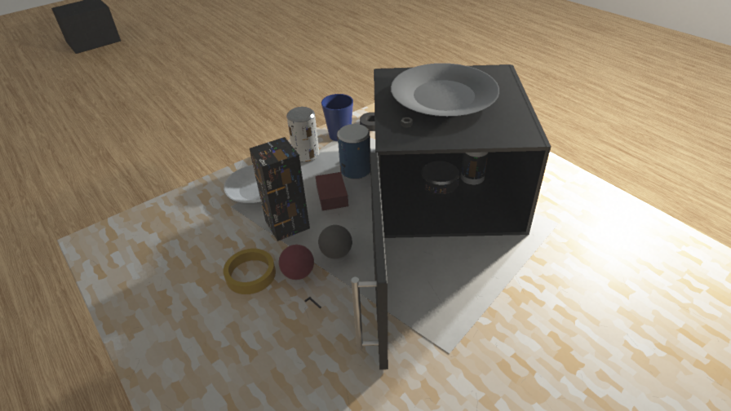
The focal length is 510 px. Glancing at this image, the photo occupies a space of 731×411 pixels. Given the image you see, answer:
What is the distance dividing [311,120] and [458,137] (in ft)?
1.306

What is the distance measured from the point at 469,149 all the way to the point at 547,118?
204.3 centimetres

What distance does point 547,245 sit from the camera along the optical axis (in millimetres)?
1024

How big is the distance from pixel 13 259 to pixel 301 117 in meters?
1.641

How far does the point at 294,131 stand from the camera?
1197 millimetres

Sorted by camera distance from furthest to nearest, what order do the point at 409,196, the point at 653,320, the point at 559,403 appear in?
the point at 409,196 → the point at 653,320 → the point at 559,403

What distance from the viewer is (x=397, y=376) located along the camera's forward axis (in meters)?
0.820

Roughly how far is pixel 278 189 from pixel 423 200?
1.079ft

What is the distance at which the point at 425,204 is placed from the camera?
1114 mm

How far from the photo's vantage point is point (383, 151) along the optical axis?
908mm

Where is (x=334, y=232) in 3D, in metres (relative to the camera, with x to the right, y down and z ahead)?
(-0.060, 0.052, 0.975)

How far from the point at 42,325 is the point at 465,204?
5.320 ft

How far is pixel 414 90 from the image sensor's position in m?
1.058

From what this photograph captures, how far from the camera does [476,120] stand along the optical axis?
0.972 metres

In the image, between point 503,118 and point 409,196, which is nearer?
point 503,118

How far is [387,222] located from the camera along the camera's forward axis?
1.076 metres

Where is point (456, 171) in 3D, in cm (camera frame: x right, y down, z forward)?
(20.2, -7.5, 114.0)

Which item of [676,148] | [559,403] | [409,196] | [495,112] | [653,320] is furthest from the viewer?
[676,148]

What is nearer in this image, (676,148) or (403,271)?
(403,271)

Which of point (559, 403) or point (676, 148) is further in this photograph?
point (676, 148)

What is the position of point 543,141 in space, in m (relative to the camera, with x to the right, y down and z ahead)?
(0.317, -0.114, 0.913)

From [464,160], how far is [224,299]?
0.583m

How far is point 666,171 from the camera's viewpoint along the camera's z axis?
2380 millimetres
